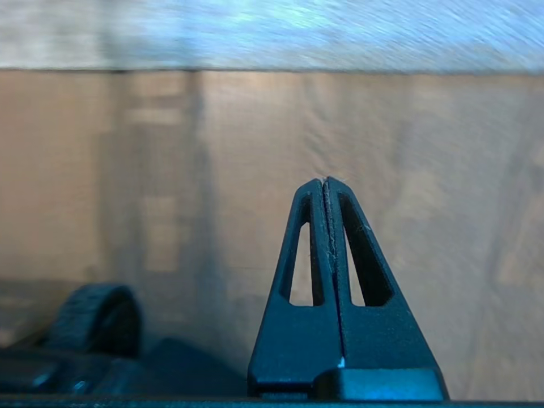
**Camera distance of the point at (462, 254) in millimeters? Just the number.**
465

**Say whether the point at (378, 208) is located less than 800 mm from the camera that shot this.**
Yes.

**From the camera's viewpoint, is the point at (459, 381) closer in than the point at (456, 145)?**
No.

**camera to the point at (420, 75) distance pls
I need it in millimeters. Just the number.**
412

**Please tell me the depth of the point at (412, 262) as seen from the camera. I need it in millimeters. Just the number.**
481

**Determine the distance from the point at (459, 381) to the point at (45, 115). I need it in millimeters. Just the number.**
700

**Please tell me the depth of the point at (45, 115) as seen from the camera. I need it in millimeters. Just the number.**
514

